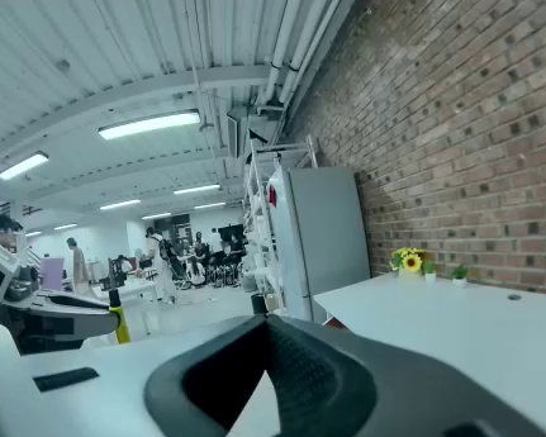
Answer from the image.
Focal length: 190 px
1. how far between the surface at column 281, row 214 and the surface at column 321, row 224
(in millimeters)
273
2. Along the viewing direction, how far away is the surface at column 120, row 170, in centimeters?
313.3
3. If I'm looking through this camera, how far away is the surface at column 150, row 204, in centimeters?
369.1
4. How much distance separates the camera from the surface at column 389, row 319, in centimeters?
58.9
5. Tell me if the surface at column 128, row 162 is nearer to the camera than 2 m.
No
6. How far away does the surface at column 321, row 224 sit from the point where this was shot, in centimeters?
121.2
